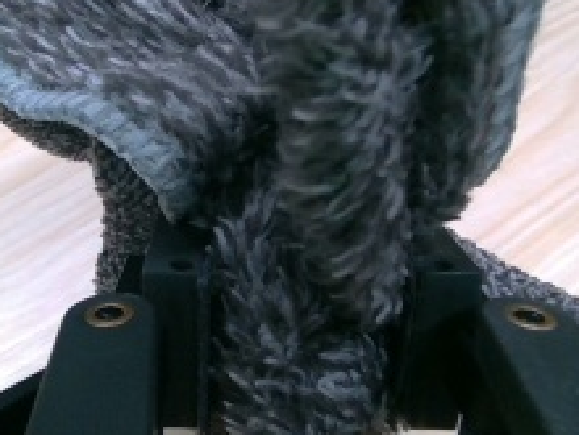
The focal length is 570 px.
- Looking at this photo, what's the depth of point (351, 312)?
A. 8 cm
B. 29 cm
C. 15 cm
- A. 8 cm
- Looking at this photo, what's the depth of point (48, 283)?
A. 4 cm
B. 20 cm
C. 9 cm
- B. 20 cm
- Looking at this photo, what's the depth of point (575, 283)?
A. 14 cm
B. 9 cm
C. 22 cm
- C. 22 cm
- Looking at this photo, what's the depth of point (198, 315)?
A. 16 cm
B. 8 cm
- B. 8 cm
